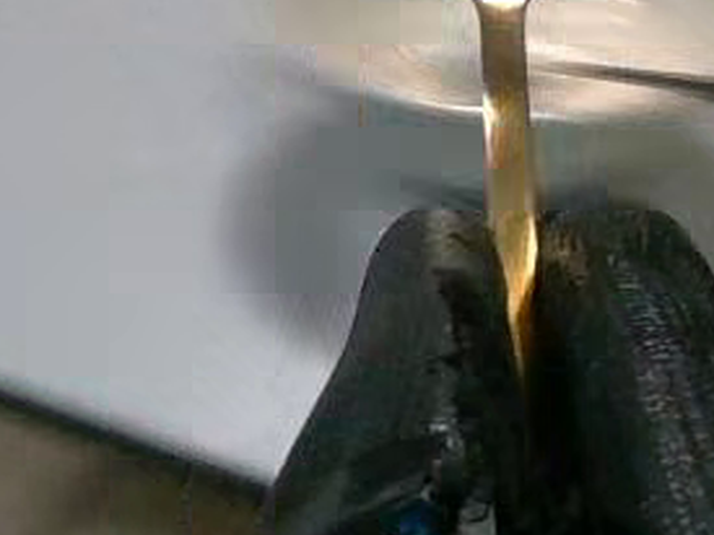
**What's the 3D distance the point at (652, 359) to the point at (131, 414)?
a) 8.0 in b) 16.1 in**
a

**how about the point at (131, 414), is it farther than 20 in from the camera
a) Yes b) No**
b

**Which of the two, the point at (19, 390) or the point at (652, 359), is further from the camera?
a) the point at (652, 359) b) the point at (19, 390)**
b

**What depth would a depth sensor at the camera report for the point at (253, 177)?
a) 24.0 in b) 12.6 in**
b

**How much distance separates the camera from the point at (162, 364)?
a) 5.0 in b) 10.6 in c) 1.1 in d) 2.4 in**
b

